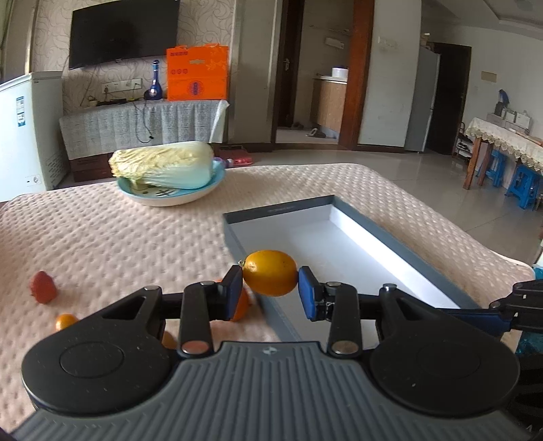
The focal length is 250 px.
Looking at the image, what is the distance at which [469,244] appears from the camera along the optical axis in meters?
0.352

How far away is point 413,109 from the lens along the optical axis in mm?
2704

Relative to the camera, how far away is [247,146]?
2211 millimetres

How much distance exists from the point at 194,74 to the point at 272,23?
92.4 centimetres

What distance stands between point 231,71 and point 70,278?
80.42 inches

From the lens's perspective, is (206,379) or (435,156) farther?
(435,156)

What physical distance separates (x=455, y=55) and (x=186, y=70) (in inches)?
166.63

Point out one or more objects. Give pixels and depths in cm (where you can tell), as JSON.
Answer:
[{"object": "yellow-orange citrus fruit", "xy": [270, 272], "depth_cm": 15.1}, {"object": "grey box", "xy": [390, 234]}, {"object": "napa cabbage", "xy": [164, 164], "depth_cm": 39.8}, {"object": "red strawberry-like fruit", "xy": [43, 287]}, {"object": "blue-rimmed plate", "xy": [176, 198], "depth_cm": 37.1}]

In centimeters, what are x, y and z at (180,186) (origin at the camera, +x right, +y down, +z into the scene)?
(-15.7, -4.6, 42.2)

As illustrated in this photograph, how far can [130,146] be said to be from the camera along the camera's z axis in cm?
151.8

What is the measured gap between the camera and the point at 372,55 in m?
2.147

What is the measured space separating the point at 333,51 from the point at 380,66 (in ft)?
4.048

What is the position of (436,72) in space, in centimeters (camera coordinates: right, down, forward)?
(228.3, -193.4, 252.7)

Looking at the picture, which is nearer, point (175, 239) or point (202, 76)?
point (175, 239)

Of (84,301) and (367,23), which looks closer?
(84,301)

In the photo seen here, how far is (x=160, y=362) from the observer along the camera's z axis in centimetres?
5.2

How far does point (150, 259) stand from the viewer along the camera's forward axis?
11.16 inches

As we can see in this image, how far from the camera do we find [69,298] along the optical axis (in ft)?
0.671
